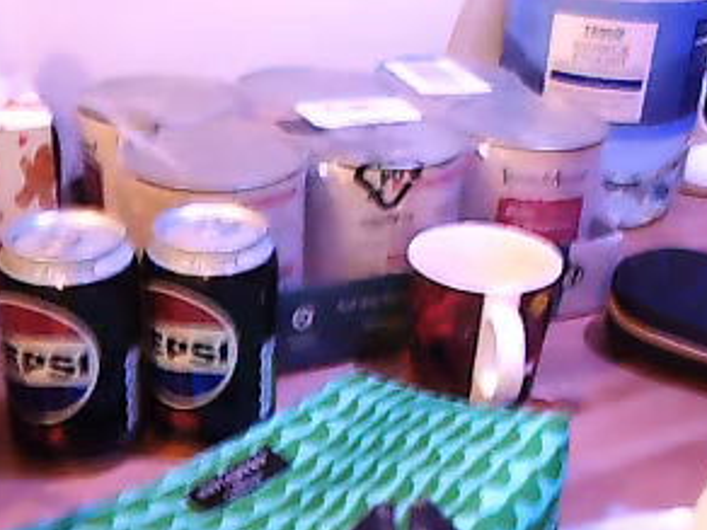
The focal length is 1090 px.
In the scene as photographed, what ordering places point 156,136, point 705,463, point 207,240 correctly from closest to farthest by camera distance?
point 207,240, point 705,463, point 156,136

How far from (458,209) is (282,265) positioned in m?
0.116

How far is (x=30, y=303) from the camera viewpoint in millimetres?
482

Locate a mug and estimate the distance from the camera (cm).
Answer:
(483, 308), 55.3 cm

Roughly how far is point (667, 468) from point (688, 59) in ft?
1.130

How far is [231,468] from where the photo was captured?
50.6 centimetres

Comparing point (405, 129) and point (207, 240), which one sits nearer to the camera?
point (207, 240)

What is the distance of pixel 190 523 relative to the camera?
47.1cm

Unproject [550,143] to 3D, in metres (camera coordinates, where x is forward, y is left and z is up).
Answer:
(0.640, -0.115, 0.071)

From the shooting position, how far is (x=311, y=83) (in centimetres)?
71.2

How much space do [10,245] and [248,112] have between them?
0.664 ft

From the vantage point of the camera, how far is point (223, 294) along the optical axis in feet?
1.647

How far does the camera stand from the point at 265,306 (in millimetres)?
522

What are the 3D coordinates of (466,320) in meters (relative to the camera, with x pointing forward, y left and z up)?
(0.560, -0.058, -0.029)

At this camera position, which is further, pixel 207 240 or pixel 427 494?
pixel 207 240

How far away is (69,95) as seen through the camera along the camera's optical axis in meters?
0.718

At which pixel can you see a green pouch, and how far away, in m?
(301, 516), 0.475 m

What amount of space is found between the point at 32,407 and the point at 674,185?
0.538 meters

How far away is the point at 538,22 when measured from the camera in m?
0.784
